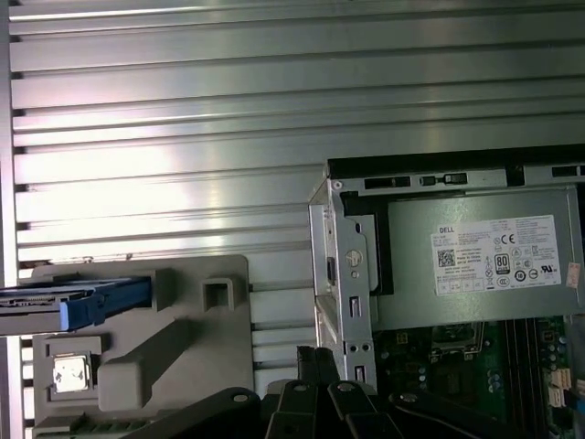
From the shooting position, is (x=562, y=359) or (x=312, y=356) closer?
(x=312, y=356)

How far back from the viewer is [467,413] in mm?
99

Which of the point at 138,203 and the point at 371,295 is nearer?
the point at 371,295

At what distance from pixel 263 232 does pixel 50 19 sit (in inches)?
12.63

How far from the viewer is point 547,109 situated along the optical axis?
1.273ft

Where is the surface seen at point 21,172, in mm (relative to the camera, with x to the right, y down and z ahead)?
(-283, -54, 372)

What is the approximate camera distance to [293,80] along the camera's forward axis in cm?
38.3

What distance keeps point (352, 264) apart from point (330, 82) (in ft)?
0.826

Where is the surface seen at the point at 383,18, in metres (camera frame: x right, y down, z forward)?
(0.099, -0.223, 0.388)

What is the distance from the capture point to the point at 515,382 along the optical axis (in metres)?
0.351

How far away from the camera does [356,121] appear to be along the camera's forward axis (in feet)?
1.255

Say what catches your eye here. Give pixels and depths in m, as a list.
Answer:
- grey holder block (184, 358): 0.361 m
- disk (64, 306): 0.203 m

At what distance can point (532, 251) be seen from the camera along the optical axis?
0.218 meters

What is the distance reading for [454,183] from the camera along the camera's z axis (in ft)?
0.686

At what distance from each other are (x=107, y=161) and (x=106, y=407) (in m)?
0.249

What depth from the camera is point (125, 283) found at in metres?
0.287

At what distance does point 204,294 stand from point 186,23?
0.940 feet
